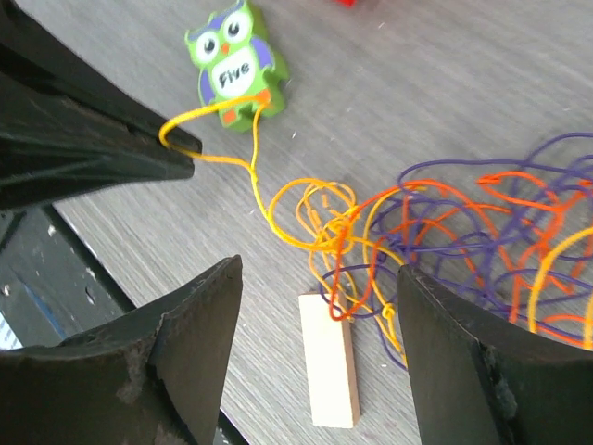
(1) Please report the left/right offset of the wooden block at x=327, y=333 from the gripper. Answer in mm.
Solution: 4 to the right
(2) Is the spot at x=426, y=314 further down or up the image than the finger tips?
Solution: down
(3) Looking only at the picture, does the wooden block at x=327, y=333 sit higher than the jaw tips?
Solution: no
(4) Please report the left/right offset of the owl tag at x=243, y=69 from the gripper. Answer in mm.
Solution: 46 to the left
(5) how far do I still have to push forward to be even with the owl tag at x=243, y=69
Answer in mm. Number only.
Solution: 137
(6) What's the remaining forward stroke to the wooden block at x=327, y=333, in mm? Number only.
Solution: 13
